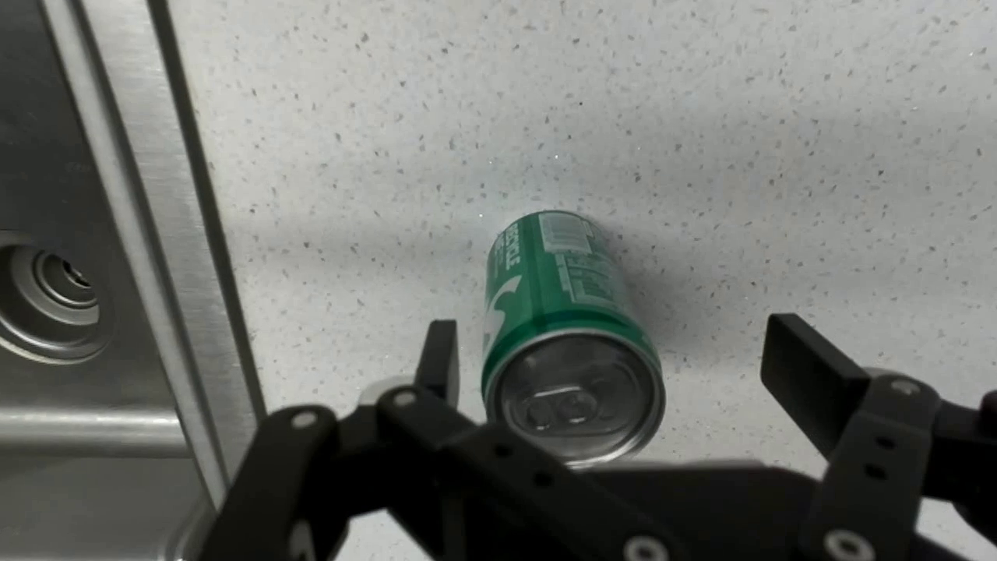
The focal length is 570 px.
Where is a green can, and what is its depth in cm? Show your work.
Location: (565, 299)
Endpoints: (483, 337), (649, 337)
Span in pixels = 649 - 483 = 166 px
Actual span ~ 5.1 cm
Distance = focal length * actual span / span in pixels = 570 * 5.1 / 166 = 17.5 cm
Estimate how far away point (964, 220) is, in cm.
25.2
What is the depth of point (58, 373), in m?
0.465
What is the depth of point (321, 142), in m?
0.240
